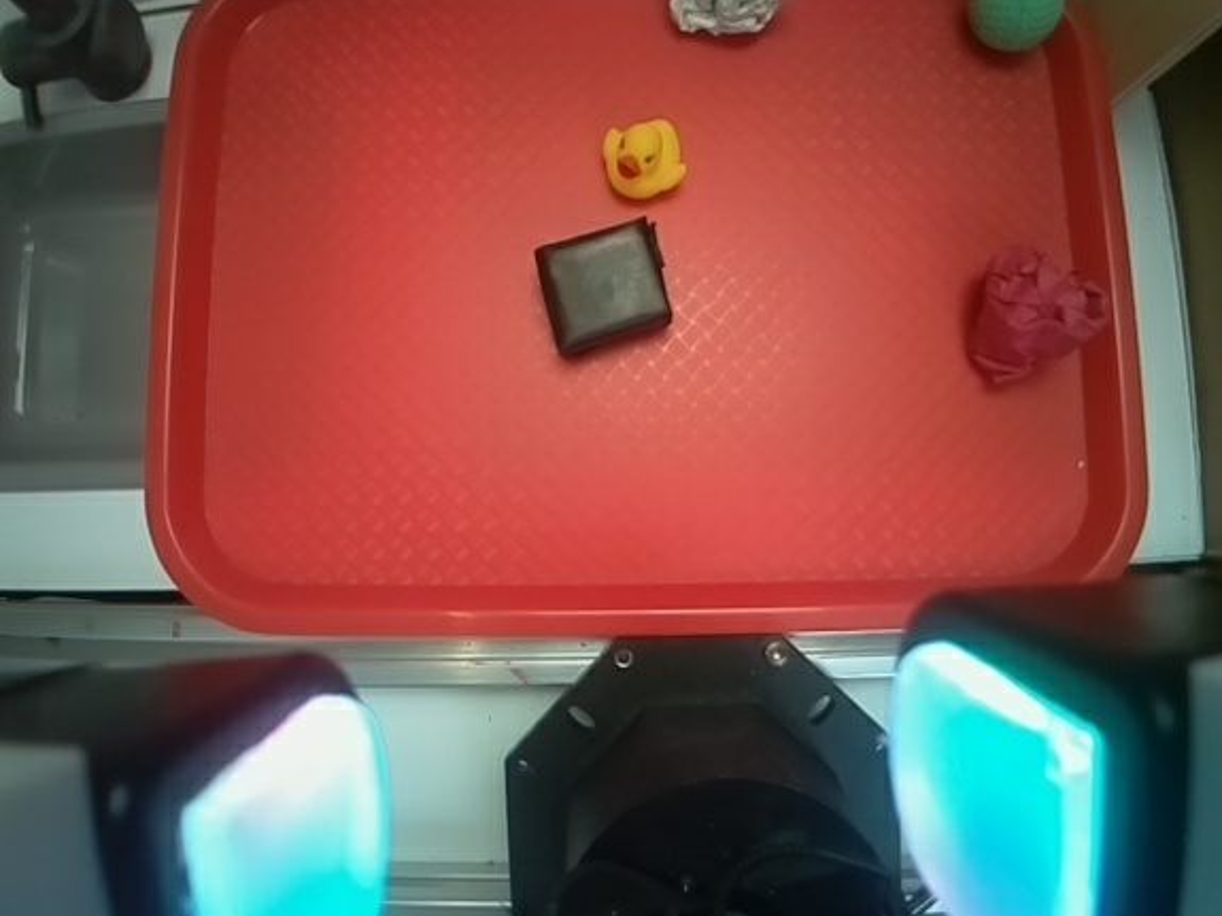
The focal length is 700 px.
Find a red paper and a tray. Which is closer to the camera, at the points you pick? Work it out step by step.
Red paper: pixel (1042, 311), depth ≈ 26.0 cm
Tray: pixel (379, 458), depth ≈ 28.8 cm
Depths: 26.0 < 28.8
Closer: red paper
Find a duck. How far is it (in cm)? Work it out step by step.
Position in the image: (645, 166)
Opposite edges: (636, 123), (651, 196)
Apparent size = sqrt((651 - 636)^2 + (196 - 123)^2) = 75 px
Physical size ≈ 2.9 cm
Distance = focal length * physical size / apparent size = 700 * 2.9 / 75 = 27.1 cm
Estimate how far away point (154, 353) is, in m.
0.274
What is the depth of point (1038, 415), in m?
0.295
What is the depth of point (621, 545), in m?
0.288
